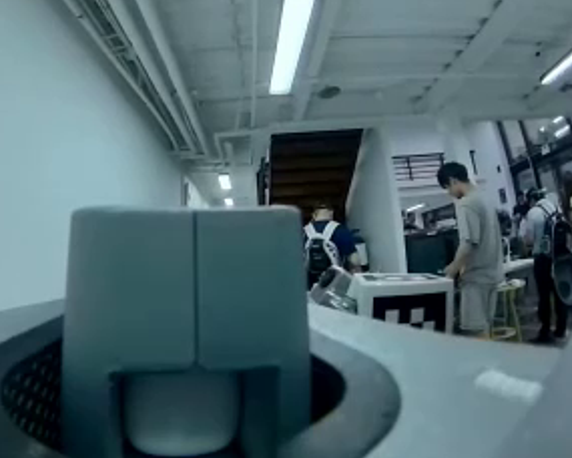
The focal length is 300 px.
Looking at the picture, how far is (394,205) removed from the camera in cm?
375.2

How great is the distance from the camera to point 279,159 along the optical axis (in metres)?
4.062

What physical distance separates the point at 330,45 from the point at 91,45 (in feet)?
6.613

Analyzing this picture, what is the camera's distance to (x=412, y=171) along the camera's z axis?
4.888 m

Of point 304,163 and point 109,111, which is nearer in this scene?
point 109,111

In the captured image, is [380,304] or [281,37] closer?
[380,304]

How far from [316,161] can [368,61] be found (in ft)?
5.326

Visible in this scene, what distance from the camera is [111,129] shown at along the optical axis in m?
1.884

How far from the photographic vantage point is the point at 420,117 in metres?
3.783

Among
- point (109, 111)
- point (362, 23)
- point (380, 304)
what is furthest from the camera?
point (362, 23)

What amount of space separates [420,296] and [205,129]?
3776mm

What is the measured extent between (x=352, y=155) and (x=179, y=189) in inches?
95.31

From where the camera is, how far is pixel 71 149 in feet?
4.487

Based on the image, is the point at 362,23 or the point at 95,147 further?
the point at 362,23

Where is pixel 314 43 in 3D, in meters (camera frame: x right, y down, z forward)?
(0.302, -1.396, 2.145)

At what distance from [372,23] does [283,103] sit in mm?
1362

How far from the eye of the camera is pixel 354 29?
7.473 ft

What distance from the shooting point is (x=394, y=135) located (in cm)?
426.7

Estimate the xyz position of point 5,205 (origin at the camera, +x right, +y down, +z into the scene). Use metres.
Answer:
(-1.106, -0.023, 0.890)

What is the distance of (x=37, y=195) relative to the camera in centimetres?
110.0

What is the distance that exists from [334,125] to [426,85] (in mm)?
1202

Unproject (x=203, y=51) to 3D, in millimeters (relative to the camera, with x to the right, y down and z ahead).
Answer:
(-630, -1511, 2241)

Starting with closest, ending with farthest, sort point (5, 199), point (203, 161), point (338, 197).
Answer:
point (5, 199)
point (203, 161)
point (338, 197)
